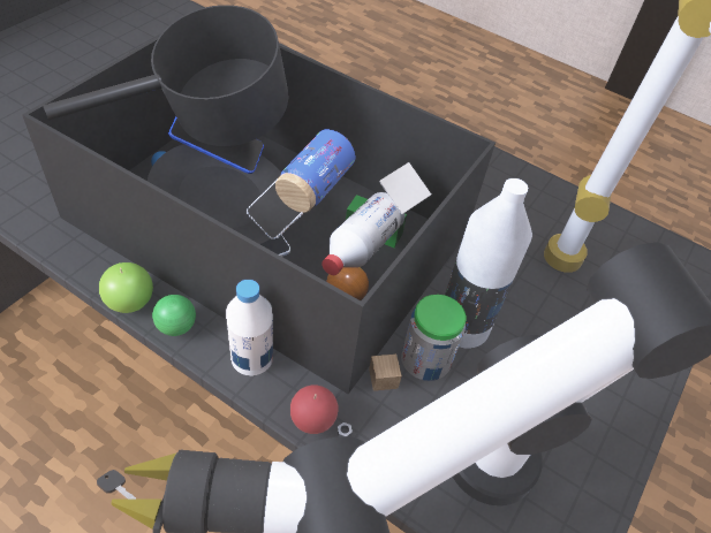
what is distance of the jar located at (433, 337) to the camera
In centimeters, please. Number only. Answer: 89.6
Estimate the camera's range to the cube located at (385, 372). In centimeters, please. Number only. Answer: 94.2
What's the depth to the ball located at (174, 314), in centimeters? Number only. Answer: 95.2
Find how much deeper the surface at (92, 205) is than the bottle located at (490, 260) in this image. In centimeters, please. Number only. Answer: 15.8
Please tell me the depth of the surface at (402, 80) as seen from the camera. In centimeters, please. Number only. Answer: 284.9
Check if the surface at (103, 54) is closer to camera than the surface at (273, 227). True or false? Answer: false
